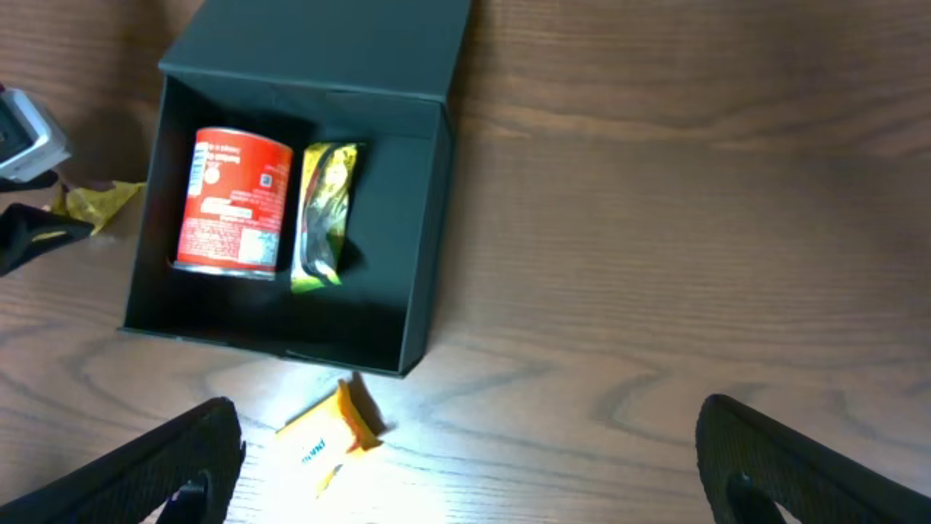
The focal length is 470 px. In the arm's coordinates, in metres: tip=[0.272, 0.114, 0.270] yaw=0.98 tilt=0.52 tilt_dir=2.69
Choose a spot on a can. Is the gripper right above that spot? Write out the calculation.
Can: pixel (240, 165)
Going straight down, the gripper lands at: (490, 333)
Gap right in the picture: about -0.173 m
Gap up in the picture: about 0.119 m
Picture right, in the arm's axes = (cos(yaw), sin(yaw)) = (cos(0.98), sin(0.98)) = (0.557, 0.830)
Picture up, in the arm's axes = (-sin(yaw), cos(yaw)) = (-0.830, 0.557)
Move = gap right * picture right + gap up * picture up = -0.173 * (0.557, 0.830) + 0.119 * (-0.830, 0.557) = (-0.195, -0.077) m
Target = tip + move = (0.272, 0.114) + (-0.195, -0.077) = (0.077, 0.037) m
Distance to move = sqrt((-0.195)^2 + (-0.077)^2) = 0.210 m
Lined up (within 0.02 m)? 0.210 >= 0.02, so no
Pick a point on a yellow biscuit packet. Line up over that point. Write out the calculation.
Yellow biscuit packet: pixel (328, 437)
Going straight down, the gripper lands at: (490, 333)
Gap right in the picture: about -0.121 m
Gap up in the picture: about -0.076 m
Picture right, in the arm's axes = (cos(yaw), sin(yaw)) = (cos(0.98), sin(0.98)) = (0.557, 0.830)
Picture up, in the arm's axes = (-sin(yaw), cos(yaw)) = (-0.830, 0.557)
Move = gap right * picture right + gap up * picture up = -0.121 * (0.557, 0.830) + (-0.076) * (-0.830, 0.557) = (-0.004, -0.143) m
Target = tip + move = (0.272, 0.114) + (-0.004, -0.143) = (0.268, -0.029) m
Distance to move = sqrt((-0.004)^2 + (-0.143)^2) = 0.143 m
Already lined up (within 0.02 m)? 0.143 >= 0.02, so no
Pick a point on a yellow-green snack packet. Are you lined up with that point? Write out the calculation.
Yellow-green snack packet: pixel (330, 157)
Going straight down, the gripper lands at: (490, 333)
Gap right in the picture: about -0.118 m
Gap up in the picture: about 0.131 m
Picture right, in the arm's axes = (cos(yaw), sin(yaw)) = (cos(0.98), sin(0.98)) = (0.557, 0.830)
Picture up, in the arm's axes = (-sin(yaw), cos(yaw)) = (-0.830, 0.557)
Move = gap right * picture right + gap up * picture up = -0.118 * (0.557, 0.830) + 0.131 * (-0.830, 0.557) = (-0.174, -0.025) m
Target = tip + move = (0.272, 0.114) + (-0.174, -0.025) = (0.098, 0.089) m
Distance to move = sqrt((-0.174)^2 + (-0.025)^2) = 0.176 m
Lined up (within 0.02 m)? 0.176 >= 0.02, so no
